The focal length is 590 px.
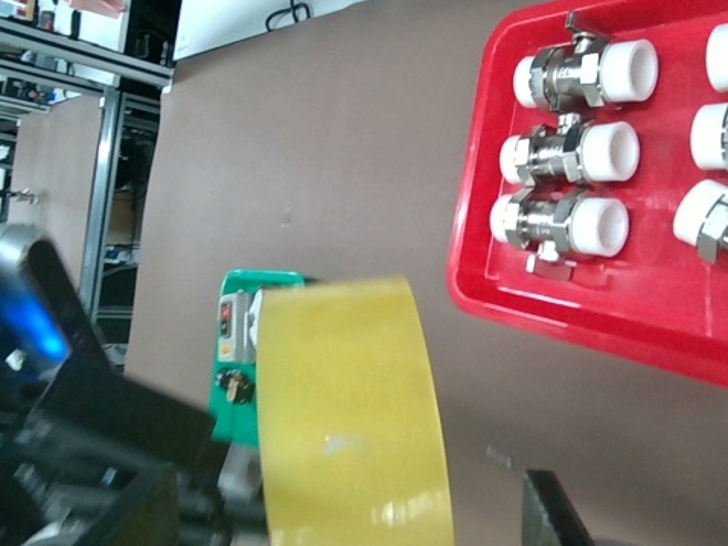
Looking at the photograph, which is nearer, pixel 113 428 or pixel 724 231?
pixel 113 428

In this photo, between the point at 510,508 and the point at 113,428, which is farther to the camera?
the point at 510,508

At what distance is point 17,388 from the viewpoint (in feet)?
0.762

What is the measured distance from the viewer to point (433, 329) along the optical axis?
0.578 metres

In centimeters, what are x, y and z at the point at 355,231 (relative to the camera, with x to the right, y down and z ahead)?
(-0.9, -4.9, 70.2)

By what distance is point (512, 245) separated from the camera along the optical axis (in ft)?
1.542

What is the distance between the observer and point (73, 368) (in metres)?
0.214

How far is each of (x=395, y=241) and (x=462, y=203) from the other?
129mm

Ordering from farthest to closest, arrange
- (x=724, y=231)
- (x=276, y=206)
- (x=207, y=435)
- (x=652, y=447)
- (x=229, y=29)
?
(x=229, y=29), (x=276, y=206), (x=652, y=447), (x=724, y=231), (x=207, y=435)

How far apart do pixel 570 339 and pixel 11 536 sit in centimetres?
35.2

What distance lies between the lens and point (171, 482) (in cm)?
14.9

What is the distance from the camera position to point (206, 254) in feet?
3.524

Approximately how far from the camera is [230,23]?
3.591ft

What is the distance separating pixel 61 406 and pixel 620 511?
36.8 cm

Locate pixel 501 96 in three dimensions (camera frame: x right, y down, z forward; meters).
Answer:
(0.123, -0.157, 0.516)

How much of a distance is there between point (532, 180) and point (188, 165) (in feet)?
2.951

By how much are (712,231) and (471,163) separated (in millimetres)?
230

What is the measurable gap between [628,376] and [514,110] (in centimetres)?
24.9

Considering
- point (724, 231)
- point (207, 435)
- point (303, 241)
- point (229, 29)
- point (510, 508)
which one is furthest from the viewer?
point (229, 29)

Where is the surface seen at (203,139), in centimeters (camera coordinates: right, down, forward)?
(-30.7, -25.7, 114.3)

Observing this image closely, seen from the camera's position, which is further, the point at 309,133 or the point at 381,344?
the point at 309,133

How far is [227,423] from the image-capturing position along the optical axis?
35.08 inches

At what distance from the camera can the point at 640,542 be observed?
39.2cm
